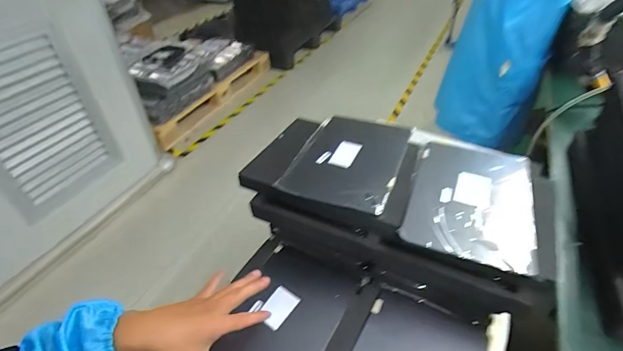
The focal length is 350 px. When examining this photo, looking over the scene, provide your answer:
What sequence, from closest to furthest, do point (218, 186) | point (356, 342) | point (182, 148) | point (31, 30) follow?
point (356, 342) → point (31, 30) → point (218, 186) → point (182, 148)

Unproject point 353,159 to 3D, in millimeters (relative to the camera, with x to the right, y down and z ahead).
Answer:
(74, -28, 608)

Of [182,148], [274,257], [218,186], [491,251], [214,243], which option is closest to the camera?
[491,251]

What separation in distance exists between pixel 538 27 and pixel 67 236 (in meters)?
1.744

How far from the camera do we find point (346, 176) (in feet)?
1.875

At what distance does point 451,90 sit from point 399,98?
0.970 metres

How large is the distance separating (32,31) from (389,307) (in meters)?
1.330

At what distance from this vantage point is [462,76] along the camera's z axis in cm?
113.7

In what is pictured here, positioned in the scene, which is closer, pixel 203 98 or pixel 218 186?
pixel 218 186

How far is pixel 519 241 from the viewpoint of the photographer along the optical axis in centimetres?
45.9

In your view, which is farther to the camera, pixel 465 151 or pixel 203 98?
pixel 203 98

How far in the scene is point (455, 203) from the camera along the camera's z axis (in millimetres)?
519

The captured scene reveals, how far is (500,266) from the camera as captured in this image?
1.426 feet

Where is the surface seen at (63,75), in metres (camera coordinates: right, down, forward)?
(-0.857, -0.346, 1.206)

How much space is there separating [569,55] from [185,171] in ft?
5.228

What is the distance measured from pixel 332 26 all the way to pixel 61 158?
2.055 metres

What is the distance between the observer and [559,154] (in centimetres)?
71.2

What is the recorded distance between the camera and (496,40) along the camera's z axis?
1000 millimetres

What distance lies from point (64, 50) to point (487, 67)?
136.1cm

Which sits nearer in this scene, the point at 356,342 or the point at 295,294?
the point at 356,342

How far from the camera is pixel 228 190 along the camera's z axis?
163.2 centimetres

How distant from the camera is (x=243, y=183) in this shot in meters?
0.604

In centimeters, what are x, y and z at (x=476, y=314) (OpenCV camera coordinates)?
(23.8, 20.0, 50.1)
